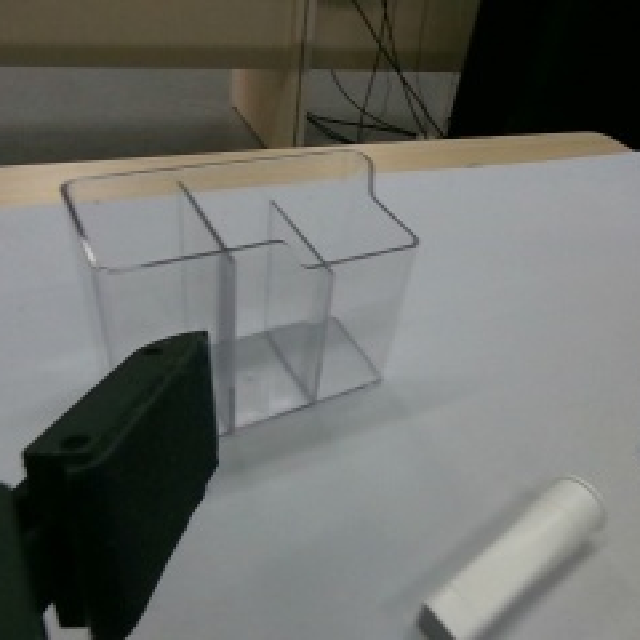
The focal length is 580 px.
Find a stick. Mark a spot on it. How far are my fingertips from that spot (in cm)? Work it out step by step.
Where the fingertips would meet: pixel (435, 358), depth ≈ 11.4 cm
Stick: pixel (516, 553), depth ≈ 21.6 cm
Ahead = object depth - fingertip depth = 21.6 - 11.4 = 10.2 cm
Right of the fingertips ≈ 3.9 cm
Down from the fingertips ≈ 8.0 cm
Distance = √(ahead² + right² + down²) = √(10.2² + 3.9² + 8.0²) = 13.5 cm
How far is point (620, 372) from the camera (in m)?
0.343
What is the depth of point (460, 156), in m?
0.594
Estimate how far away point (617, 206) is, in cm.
52.1
